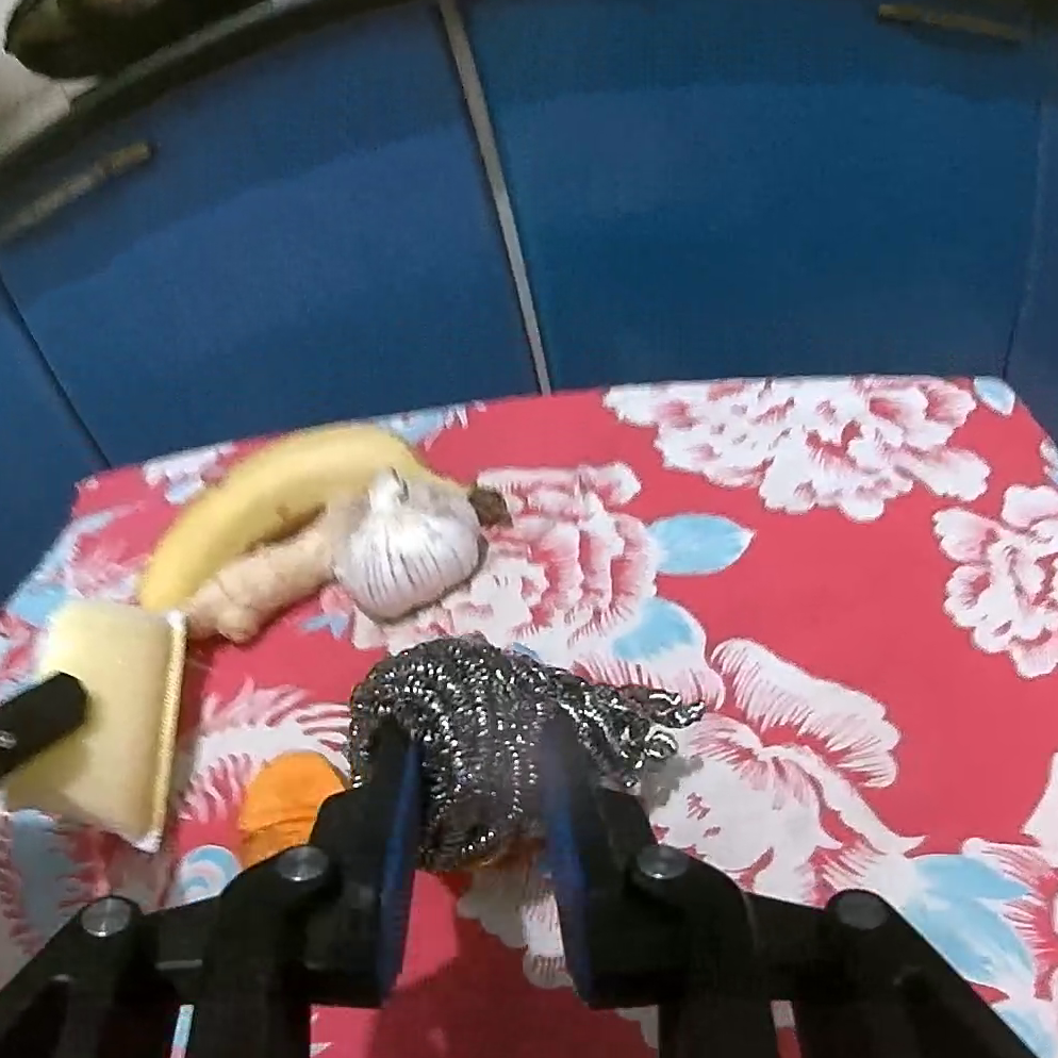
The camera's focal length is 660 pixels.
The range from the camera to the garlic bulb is 219 millimetres.
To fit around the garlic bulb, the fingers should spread 43 millimetres.
